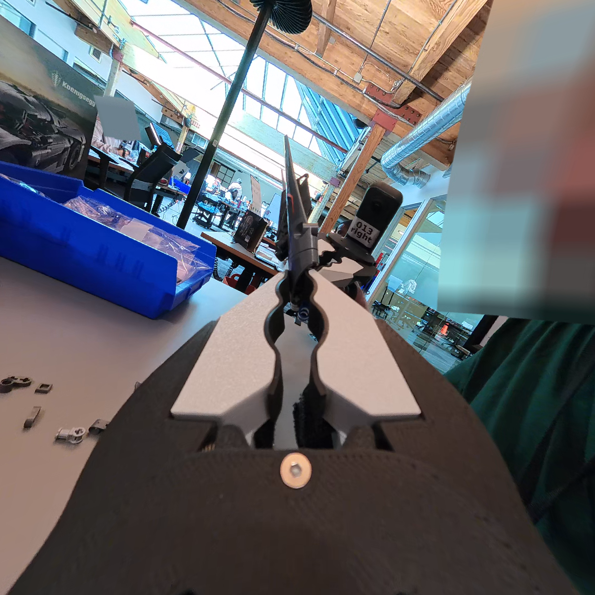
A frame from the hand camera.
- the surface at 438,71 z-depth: 3.032 m
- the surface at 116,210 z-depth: 0.492 m
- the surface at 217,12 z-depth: 3.342 m
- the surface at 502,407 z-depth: 0.271 m
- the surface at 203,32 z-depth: 4.644 m
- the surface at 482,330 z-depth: 0.615 m
